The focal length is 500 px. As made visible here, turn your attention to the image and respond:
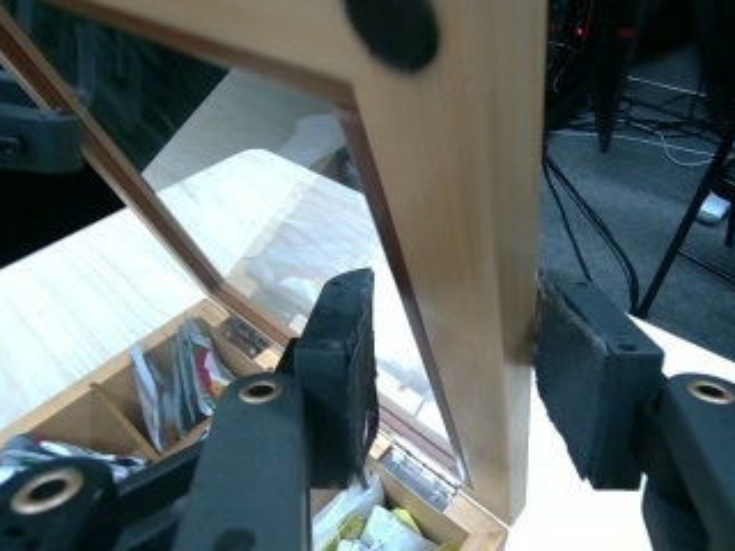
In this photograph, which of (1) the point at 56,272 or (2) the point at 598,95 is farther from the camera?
(2) the point at 598,95

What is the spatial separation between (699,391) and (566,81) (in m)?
2.026

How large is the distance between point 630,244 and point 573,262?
0.642 feet

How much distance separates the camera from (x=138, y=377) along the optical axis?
0.288m

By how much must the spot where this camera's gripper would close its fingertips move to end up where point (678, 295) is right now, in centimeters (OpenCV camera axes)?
(78.0, 4.4, 110.0)

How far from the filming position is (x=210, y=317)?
12.60 inches

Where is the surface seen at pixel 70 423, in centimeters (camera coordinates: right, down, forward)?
(-16.2, 8.1, 28.6)

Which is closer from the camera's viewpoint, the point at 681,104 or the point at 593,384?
the point at 593,384

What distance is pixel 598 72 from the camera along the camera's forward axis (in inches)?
69.58

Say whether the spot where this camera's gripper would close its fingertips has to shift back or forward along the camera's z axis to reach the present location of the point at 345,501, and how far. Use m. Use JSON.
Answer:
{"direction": "forward", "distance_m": 0.131}

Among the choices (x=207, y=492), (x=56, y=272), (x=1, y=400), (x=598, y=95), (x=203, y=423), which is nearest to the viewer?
(x=207, y=492)

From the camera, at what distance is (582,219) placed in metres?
1.461

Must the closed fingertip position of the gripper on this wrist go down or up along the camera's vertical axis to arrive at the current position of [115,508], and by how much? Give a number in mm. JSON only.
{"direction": "down", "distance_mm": 20}

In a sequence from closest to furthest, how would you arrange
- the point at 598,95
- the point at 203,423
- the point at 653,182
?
the point at 203,423 → the point at 653,182 → the point at 598,95

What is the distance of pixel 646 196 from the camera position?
1.514 m

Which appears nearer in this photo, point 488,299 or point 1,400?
point 488,299

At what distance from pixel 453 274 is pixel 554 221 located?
1.506 metres

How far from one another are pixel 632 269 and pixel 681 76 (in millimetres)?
1056

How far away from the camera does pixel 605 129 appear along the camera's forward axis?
146.7 centimetres

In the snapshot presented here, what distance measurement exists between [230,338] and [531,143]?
0.274m

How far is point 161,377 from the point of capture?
0.309 meters

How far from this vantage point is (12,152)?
0.675 ft

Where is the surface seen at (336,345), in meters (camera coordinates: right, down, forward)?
(-0.004, 0.010, 0.069)

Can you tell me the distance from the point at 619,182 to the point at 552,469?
1524 millimetres

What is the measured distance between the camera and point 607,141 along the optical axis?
4.826 feet

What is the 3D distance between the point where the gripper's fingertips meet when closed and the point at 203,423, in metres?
0.195

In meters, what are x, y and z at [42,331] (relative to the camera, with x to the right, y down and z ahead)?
(-0.265, 0.046, 0.431)
